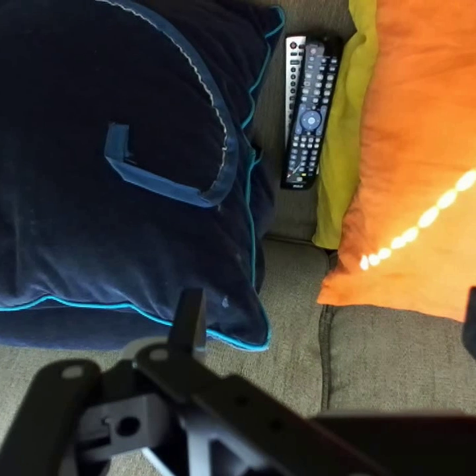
est. distance the yellow pillow seen at (341,151) to the black remote seen at (324,48) (centimetres): 12.9
the black remote longest visible dimension (centimetres): 20.3
gripper opening for the black remote (centimetres): 4.5
depth reading for the black remote (centimetres): 59.0
the yellow pillow seen at (341,151) depth value (centimetres): 63.8
the blue pillow seen at (47,192) observed depth (centimetres): 38.5
